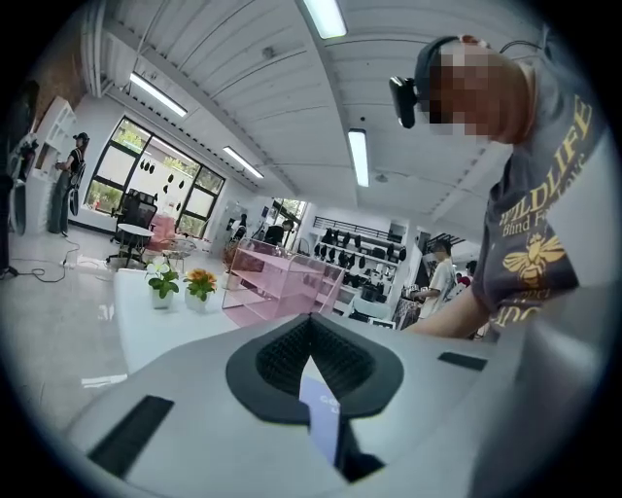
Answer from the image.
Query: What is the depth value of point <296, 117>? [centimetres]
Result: approx. 173.2 centimetres
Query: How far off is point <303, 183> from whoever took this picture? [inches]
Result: approx. 154.1 inches
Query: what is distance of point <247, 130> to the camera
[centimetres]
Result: approx. 224.3 centimetres
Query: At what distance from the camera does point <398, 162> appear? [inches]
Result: approx. 77.0 inches
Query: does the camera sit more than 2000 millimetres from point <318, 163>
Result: yes
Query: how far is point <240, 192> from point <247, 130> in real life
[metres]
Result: approx. 2.838 metres
